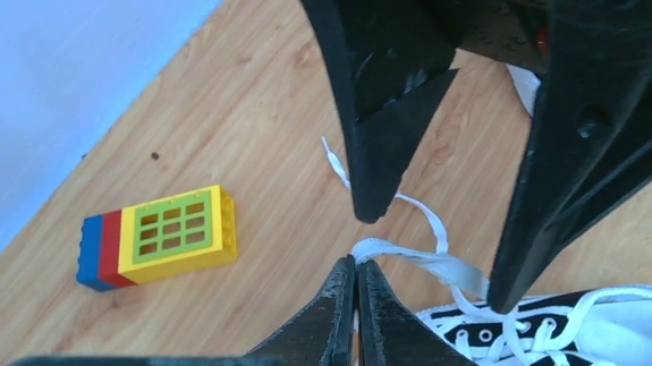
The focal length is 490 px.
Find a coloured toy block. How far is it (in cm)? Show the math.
Position in the image: (177, 231)
Opposite edges: (119, 248), (234, 220)
Apparent size = √((234 − 119)² + (248 − 220)²) = 118 px
True size ≈ 10.2 cm
Depth = focal length × true size / apparent size = 490 × 10.2 / 118 = 42.4 cm
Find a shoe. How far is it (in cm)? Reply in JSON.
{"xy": [627, 328], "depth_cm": 32.5}
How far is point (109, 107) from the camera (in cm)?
54.4
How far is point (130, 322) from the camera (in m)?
0.433
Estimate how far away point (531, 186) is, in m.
0.127
